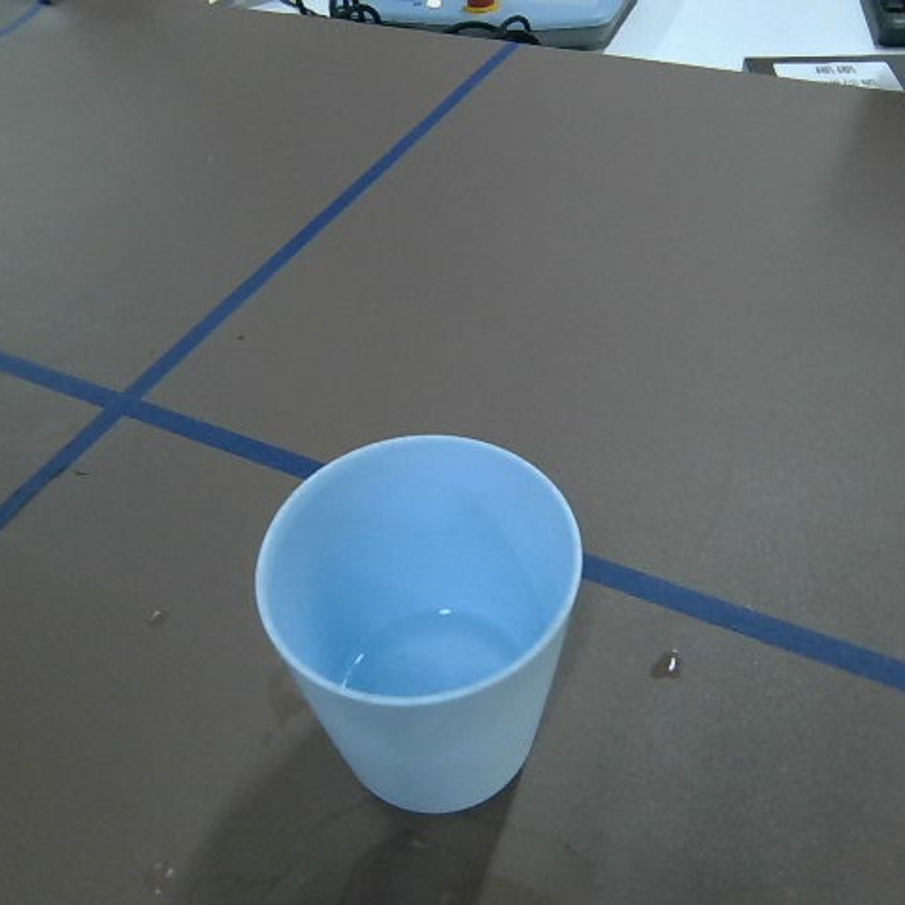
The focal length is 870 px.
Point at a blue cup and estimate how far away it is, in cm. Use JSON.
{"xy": [419, 570], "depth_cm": 26.0}
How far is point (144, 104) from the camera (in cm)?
57.6
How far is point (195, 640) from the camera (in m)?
0.284
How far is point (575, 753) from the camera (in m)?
0.249
